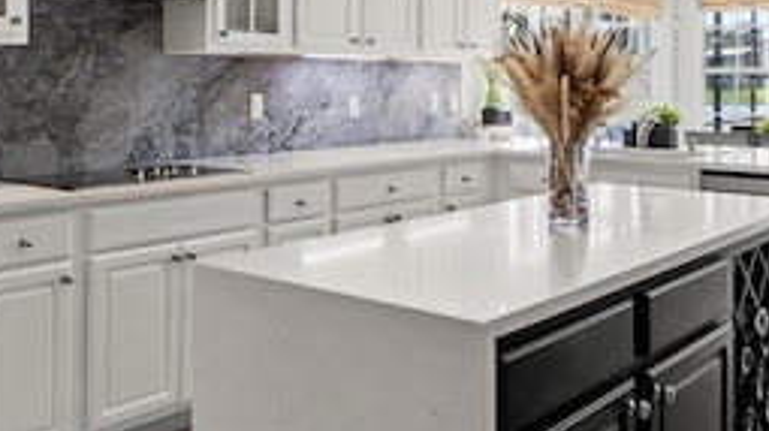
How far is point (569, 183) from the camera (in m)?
2.299
